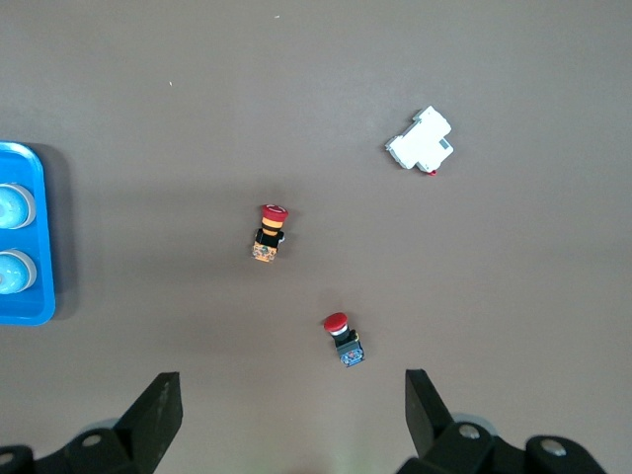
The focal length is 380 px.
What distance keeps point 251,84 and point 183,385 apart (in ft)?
1.573

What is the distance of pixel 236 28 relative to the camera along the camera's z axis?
49.8cm

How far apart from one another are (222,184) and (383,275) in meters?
0.273

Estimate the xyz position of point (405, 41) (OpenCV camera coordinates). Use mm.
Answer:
(116, -262, 506)

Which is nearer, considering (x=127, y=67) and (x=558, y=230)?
(x=127, y=67)

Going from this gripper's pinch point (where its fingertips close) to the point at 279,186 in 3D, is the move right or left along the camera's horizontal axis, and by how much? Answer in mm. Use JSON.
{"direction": "left", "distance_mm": 44}

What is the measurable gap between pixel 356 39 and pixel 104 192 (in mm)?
411

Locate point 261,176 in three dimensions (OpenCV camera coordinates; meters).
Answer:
(-0.081, -0.089, 0.544)

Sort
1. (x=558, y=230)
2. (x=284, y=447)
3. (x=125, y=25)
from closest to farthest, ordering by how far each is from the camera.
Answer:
(x=125, y=25) → (x=558, y=230) → (x=284, y=447)

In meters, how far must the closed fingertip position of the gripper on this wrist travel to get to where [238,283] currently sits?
0.432

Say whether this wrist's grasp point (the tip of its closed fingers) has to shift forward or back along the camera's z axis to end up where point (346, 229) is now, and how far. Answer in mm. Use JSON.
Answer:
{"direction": "forward", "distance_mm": 401}

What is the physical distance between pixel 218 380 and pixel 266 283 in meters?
0.187

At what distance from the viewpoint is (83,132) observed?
0.524 m

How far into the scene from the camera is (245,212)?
55.6cm

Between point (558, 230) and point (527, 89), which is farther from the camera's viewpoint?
point (558, 230)

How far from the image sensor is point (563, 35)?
19.98 inches

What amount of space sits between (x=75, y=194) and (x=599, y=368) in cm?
86.8

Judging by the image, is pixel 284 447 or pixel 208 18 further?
pixel 284 447

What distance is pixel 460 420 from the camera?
0.648 meters

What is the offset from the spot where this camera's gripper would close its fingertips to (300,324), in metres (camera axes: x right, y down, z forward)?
(-0.017, 0.075, 0.436)

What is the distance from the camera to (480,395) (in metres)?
0.637

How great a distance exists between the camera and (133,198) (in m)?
0.547

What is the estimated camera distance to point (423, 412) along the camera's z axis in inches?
4.81

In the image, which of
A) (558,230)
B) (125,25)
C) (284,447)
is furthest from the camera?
(284,447)

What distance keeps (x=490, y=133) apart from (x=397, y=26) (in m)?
0.195

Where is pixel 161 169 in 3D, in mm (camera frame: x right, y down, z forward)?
(-222, -98, 538)

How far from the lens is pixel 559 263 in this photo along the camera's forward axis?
583mm
